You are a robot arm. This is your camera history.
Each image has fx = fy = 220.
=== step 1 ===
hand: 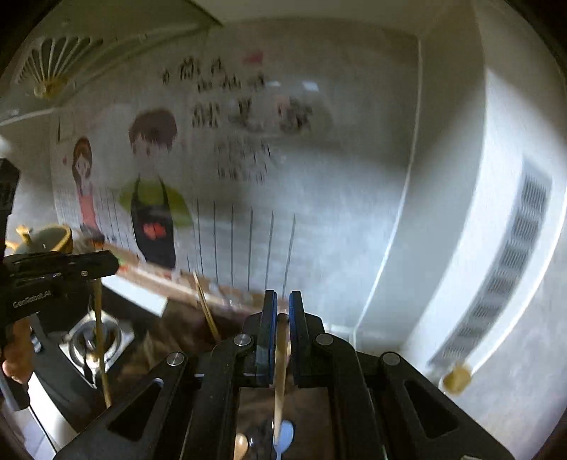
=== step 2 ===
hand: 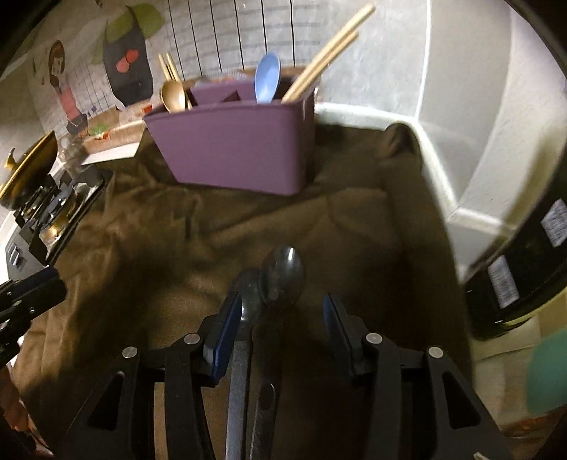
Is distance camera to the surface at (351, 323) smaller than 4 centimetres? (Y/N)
N

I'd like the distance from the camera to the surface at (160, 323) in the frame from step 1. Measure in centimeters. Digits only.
45.9

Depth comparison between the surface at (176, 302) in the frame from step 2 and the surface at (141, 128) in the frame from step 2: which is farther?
surface at (141, 128) in the frame from step 2

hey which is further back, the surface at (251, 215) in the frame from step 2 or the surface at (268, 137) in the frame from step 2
surface at (251, 215) in the frame from step 2

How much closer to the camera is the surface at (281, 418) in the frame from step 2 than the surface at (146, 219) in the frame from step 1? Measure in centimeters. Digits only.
37.8

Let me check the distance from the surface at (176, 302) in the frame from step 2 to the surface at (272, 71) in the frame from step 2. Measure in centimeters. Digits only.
23.6

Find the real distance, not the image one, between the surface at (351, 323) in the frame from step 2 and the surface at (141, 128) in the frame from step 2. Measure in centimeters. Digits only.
54.5

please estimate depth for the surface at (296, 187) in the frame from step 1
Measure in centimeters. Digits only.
36.8

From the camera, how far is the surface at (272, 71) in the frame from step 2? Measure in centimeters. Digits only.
17.1

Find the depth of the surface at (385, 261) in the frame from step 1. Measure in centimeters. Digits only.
38.3

